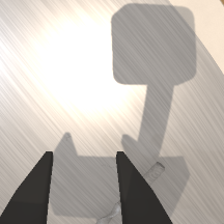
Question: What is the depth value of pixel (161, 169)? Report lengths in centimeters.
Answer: 15.6 centimeters.

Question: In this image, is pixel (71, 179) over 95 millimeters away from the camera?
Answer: Yes.

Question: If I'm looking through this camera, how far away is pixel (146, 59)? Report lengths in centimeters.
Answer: 14.6 centimeters.

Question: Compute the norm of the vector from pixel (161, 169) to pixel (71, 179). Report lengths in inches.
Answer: 2.8 inches.

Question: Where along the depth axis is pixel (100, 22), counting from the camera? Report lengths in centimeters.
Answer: 14.0 centimeters.

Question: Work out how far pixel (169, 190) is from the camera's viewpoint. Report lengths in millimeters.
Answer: 171 millimeters.

